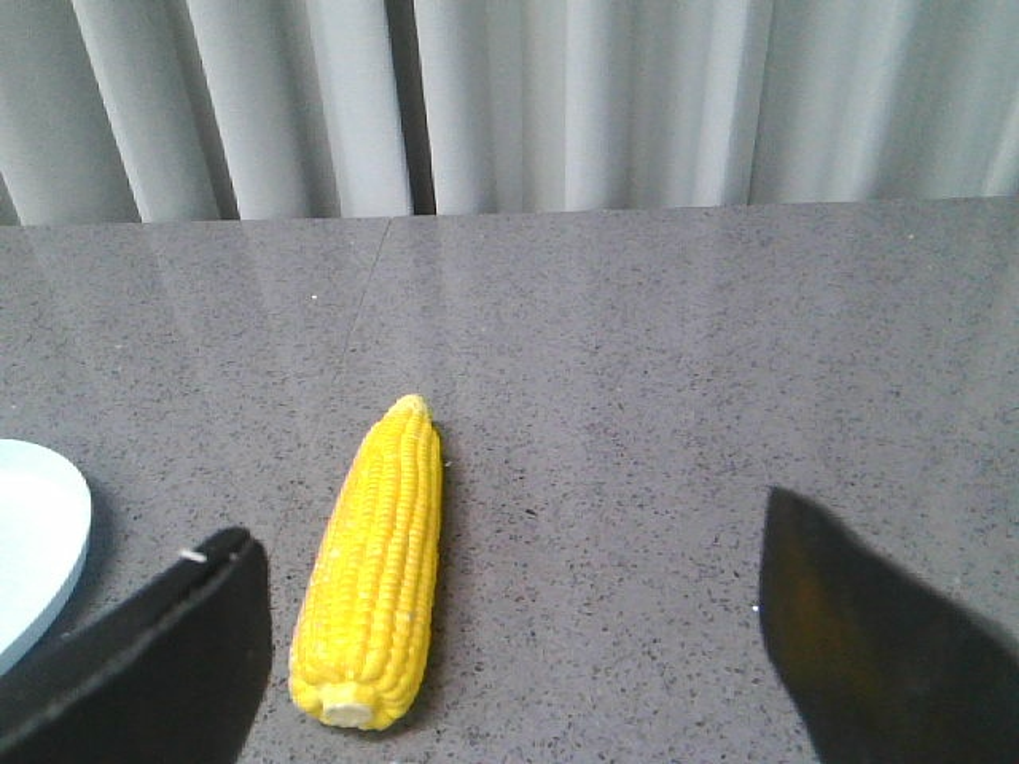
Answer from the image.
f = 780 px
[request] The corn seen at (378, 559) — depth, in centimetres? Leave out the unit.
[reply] 30.9
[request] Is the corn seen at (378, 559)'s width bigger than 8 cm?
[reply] No
